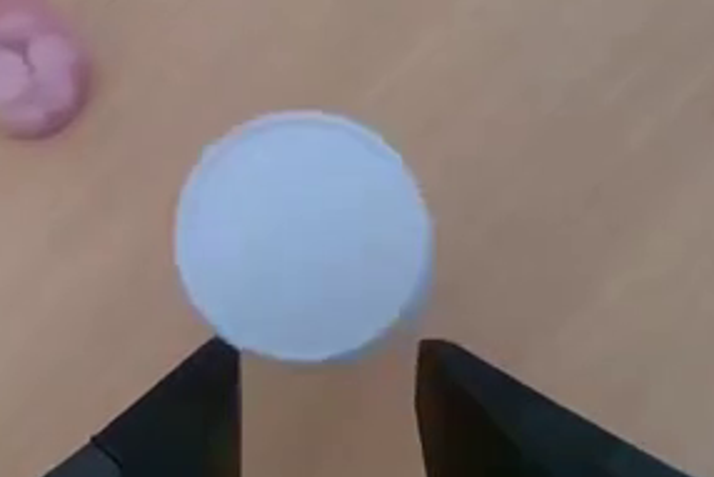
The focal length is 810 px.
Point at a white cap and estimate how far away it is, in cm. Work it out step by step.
Location: (300, 213)
Endpoints: (176, 237), (430, 237)
Size in the image = 430 - 176 = 254 px
True size: about 3.0 cm
Depth = focal length * true size / size in the image = 810 * 3.0 / 254 = 9.6 cm
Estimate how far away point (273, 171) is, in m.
0.10
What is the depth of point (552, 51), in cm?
14.9
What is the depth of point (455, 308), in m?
0.14
